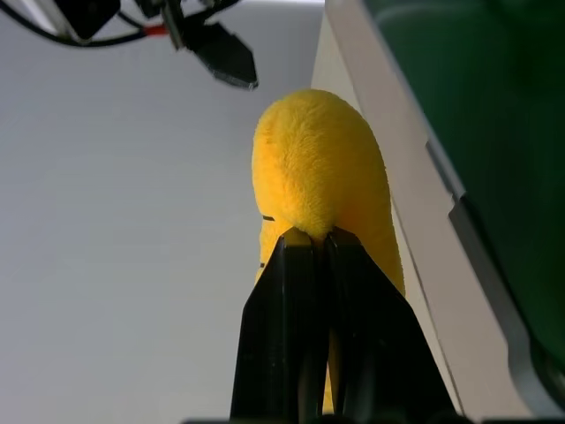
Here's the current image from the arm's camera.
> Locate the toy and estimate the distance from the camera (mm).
(318, 177), 89 mm
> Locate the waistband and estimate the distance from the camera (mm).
can't see any waistband
